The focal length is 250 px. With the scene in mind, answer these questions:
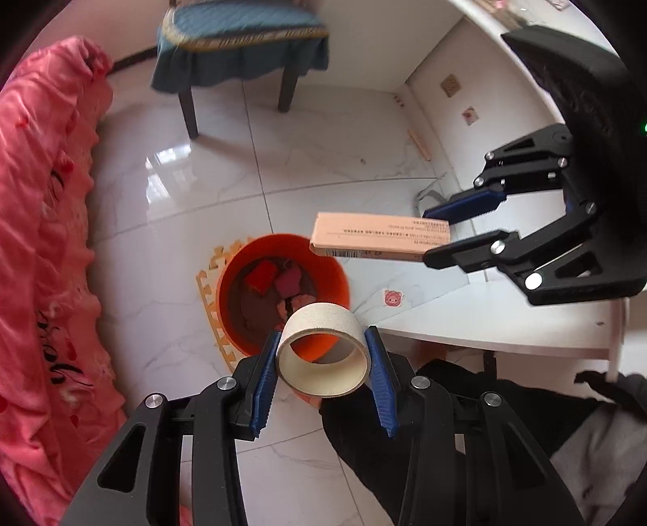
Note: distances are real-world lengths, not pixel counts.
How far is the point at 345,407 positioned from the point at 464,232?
0.81 meters

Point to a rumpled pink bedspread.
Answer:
(41, 243)

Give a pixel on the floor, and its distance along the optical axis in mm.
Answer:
(324, 162), 785 mm

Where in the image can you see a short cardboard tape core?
[324,348]

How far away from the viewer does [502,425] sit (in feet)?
0.16

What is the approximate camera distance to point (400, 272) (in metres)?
0.82

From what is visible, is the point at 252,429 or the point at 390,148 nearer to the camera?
the point at 252,429

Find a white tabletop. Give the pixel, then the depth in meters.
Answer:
(497, 316), 0.421 meters

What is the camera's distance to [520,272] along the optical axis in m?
0.08

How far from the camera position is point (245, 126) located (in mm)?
724

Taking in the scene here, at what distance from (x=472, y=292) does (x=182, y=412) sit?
2.822ft

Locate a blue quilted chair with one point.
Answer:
(243, 45)

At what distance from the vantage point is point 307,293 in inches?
24.01

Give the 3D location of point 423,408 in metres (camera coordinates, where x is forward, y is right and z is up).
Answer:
(0.063, 0.031, -0.039)

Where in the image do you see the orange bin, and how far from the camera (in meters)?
[283, 291], 0.588 meters

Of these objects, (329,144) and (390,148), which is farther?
(390,148)

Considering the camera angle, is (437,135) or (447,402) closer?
(447,402)

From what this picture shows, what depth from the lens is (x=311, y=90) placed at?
81.2cm

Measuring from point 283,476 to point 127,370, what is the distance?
1.988 feet

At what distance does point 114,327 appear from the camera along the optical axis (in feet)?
1.79

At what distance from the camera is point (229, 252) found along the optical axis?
0.62m

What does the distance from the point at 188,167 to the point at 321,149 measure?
0.46 m

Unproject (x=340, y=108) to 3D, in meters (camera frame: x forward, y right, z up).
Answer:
(0.836, 0.079, 0.690)
